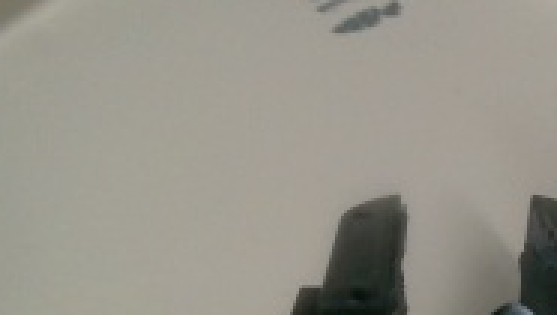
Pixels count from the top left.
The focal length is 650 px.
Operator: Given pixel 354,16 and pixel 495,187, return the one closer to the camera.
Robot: Between pixel 354,16 and pixel 495,187, the one more in the foreground is pixel 495,187.
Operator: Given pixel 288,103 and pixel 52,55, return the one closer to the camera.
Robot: Between pixel 288,103 and pixel 52,55, the one more in the foreground is pixel 288,103.
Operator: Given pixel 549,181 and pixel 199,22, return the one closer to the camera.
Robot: Between pixel 549,181 and pixel 199,22, the one more in the foreground is pixel 549,181.
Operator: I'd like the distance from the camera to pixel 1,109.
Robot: The range from the camera to pixel 1,109 is 246 mm.
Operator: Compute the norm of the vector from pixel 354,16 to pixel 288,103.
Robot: In the real scene, pixel 354,16 and pixel 288,103 are separated by 33 mm, point to point.
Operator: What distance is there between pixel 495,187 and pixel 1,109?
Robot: Measured in 3D, the distance from pixel 495,187 to pixel 1,109 is 180 mm.
